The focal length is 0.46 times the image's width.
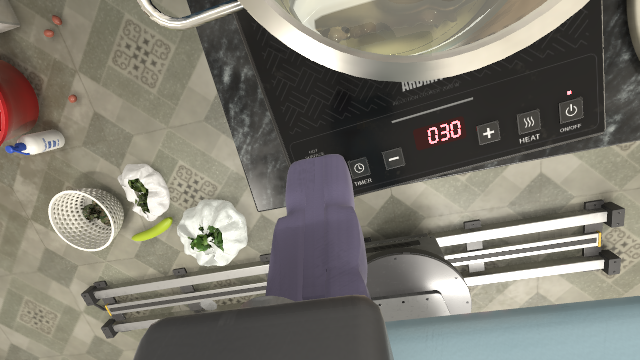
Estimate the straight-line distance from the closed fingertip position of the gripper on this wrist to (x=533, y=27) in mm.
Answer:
105

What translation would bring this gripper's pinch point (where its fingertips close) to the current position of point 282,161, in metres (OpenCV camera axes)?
(-0.045, -0.019, 0.243)

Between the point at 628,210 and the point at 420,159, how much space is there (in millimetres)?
1309

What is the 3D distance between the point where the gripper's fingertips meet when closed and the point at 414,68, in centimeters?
6.3

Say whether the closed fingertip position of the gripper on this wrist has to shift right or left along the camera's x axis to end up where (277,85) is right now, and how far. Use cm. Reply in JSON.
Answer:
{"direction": "left", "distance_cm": 3.9}

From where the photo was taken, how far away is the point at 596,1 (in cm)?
23.1

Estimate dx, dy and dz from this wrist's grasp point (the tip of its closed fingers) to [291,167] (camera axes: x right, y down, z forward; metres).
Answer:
(-0.012, -0.001, -0.006)

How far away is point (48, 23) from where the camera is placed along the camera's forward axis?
3.479 ft

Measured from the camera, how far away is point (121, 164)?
1220 millimetres

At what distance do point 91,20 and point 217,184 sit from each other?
2.285ft

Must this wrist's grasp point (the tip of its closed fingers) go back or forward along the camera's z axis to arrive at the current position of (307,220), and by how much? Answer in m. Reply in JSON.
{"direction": "back", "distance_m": 0.027}

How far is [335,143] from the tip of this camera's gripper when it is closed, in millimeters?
170

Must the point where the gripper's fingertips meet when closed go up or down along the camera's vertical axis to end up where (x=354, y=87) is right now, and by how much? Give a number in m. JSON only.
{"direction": "up", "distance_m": 0.078}

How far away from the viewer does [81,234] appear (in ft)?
4.16

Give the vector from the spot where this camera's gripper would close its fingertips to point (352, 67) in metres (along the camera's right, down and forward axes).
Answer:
(0.013, -0.047, 0.018)

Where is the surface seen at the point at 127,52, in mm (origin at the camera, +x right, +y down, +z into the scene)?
(-674, -446, 1070)

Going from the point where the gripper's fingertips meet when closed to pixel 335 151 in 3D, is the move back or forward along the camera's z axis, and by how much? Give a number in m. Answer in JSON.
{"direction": "forward", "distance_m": 0.169}

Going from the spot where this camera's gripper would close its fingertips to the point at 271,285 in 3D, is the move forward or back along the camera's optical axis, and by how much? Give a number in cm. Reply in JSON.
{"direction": "back", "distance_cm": 4.0}

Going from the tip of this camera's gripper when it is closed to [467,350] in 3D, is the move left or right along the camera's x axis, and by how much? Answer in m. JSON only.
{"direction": "right", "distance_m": 0.022}

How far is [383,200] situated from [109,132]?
108.6 centimetres
